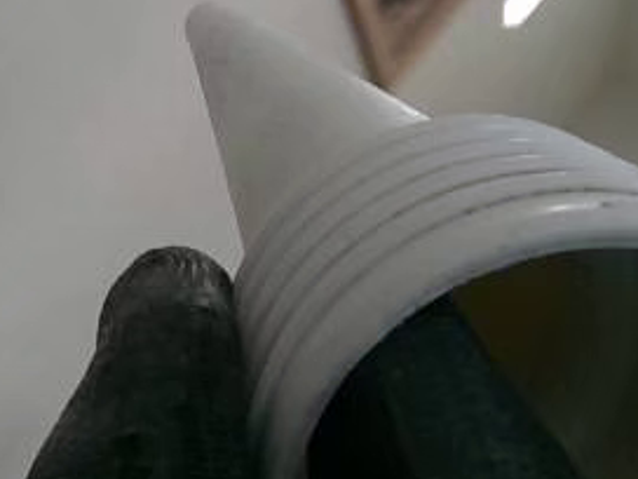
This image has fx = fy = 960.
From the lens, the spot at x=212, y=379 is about 2.5 inches away.
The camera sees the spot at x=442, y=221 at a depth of 2.7 inches.
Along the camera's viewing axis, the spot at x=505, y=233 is 2.6 inches out.
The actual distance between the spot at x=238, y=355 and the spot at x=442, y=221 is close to 0.7 inches.
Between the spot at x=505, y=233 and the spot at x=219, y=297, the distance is 0.9 inches.
